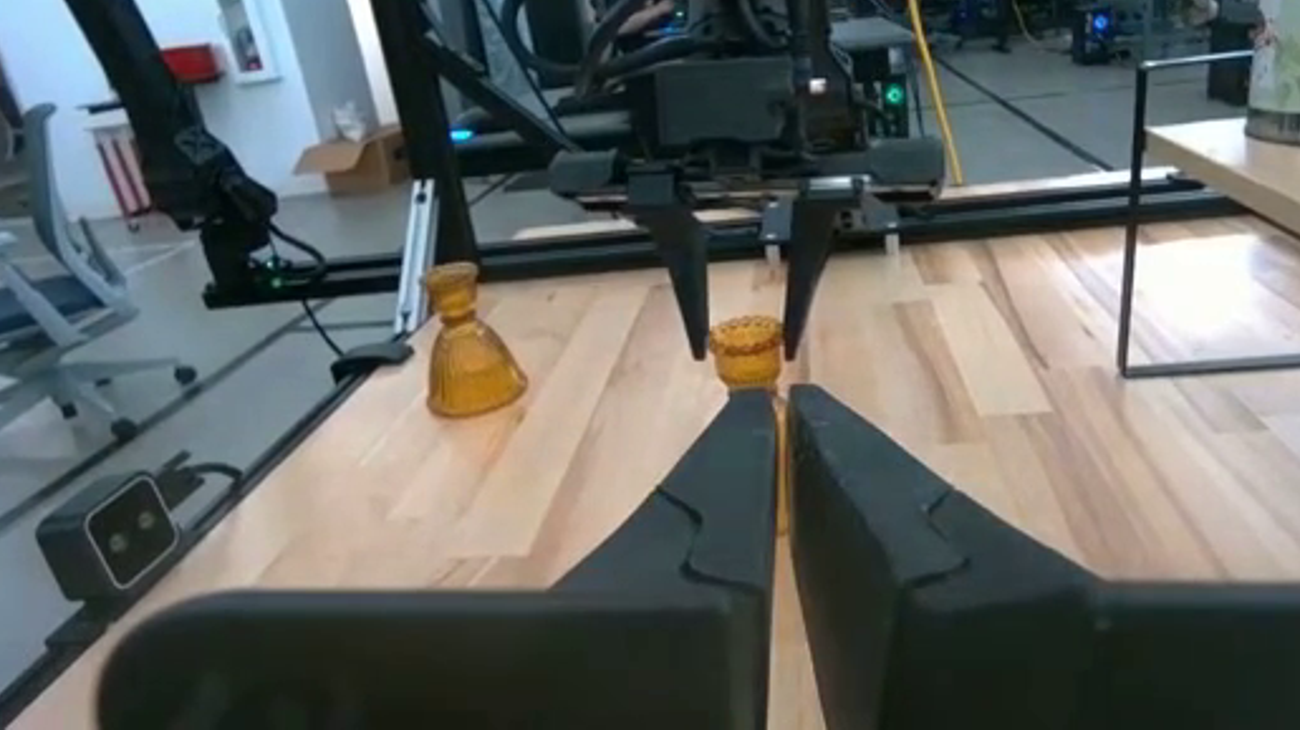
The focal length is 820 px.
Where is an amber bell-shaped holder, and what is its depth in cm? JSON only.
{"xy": [475, 377], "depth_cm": 54.4}
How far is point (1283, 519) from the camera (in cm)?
35.2
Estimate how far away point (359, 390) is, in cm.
60.9
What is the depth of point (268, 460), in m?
0.518
